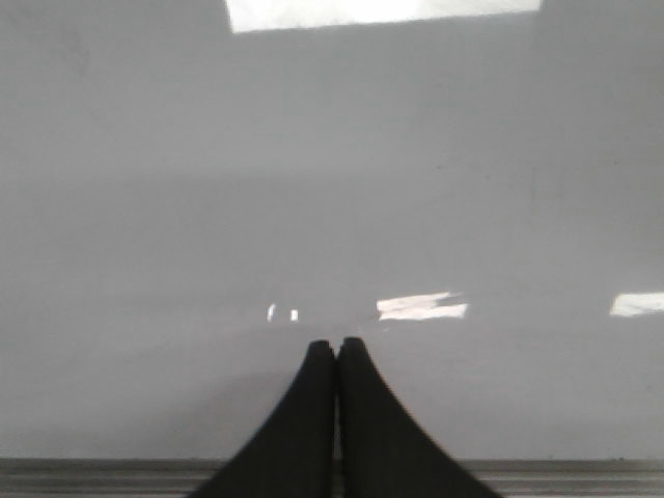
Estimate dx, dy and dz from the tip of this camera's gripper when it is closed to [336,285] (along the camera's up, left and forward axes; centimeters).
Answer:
(1.7, 0.0, 3.7)

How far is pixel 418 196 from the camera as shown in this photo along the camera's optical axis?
6.11 inches

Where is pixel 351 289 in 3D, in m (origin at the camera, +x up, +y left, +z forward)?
(-0.016, -0.005, 0.154)

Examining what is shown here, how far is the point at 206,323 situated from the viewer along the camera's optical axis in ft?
0.508

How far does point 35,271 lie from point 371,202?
4.12 inches

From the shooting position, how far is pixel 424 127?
0.156 metres

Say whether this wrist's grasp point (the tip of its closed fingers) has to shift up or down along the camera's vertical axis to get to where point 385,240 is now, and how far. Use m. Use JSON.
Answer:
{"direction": "up", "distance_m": 0.031}

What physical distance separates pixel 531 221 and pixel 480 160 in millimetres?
24

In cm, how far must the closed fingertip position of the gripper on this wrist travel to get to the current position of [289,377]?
4.1

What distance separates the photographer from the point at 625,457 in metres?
0.146

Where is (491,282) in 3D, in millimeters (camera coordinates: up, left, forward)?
(-13, -47, 153)

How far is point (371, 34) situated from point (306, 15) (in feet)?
0.070

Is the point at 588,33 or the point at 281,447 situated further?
the point at 588,33

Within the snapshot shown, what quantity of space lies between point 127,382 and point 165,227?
0.048 meters

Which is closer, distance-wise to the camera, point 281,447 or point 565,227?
point 281,447

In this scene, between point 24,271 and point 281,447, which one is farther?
point 24,271

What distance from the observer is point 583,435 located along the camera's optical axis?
0.149 metres

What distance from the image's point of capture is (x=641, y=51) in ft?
0.512

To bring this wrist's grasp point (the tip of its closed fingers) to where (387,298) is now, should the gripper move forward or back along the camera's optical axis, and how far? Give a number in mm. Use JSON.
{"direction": "forward", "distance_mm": 37}

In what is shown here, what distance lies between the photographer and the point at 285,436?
0.249 feet

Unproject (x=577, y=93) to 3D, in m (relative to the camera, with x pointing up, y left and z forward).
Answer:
(0.044, -0.073, 0.156)

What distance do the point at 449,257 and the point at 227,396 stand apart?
0.259 ft

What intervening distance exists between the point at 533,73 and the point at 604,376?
0.093 m

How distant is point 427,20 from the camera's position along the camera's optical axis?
15.7 cm

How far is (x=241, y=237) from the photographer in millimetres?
155
